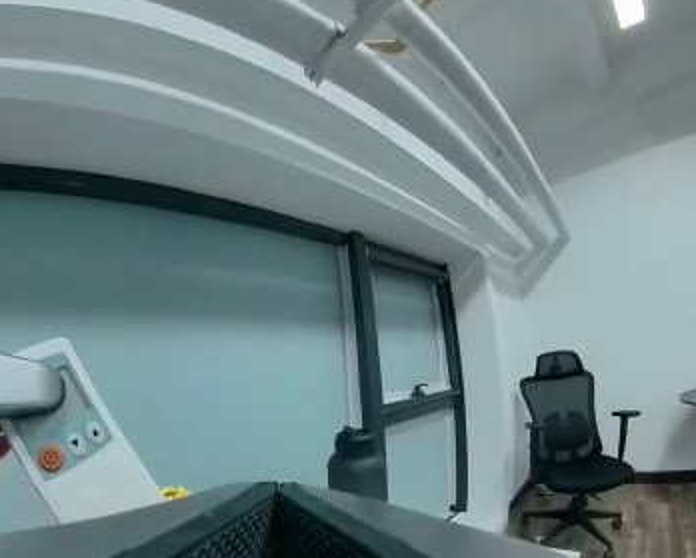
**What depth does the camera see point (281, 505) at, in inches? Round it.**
Around 3 inches

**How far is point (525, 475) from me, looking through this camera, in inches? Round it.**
Around 76 inches

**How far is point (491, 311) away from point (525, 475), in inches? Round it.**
Around 53 inches

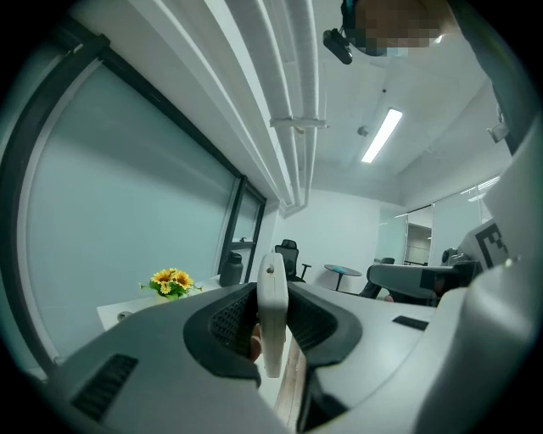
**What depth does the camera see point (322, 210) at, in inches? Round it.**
Around 120 inches

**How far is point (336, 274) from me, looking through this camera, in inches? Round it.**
Around 106 inches

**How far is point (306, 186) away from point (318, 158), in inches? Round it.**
Around 64 inches

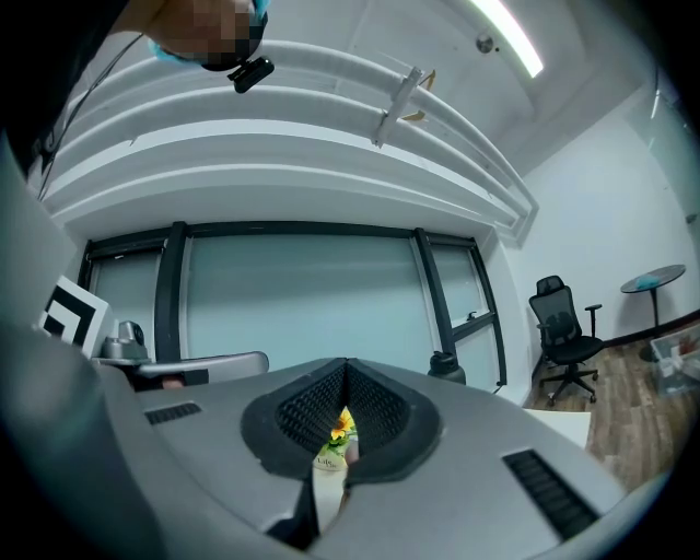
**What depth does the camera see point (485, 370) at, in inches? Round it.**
Around 48 inches

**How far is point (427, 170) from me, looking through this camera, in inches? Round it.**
Around 38 inches

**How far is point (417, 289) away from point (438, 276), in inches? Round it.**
Around 8 inches

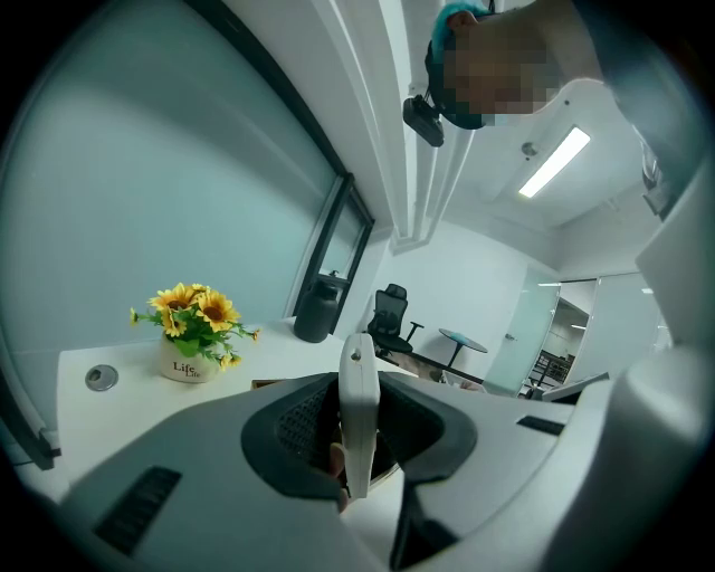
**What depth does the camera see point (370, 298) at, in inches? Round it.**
Around 94 inches

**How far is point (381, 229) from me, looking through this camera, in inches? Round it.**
Around 81 inches

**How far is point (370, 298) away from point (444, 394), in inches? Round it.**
Around 92 inches

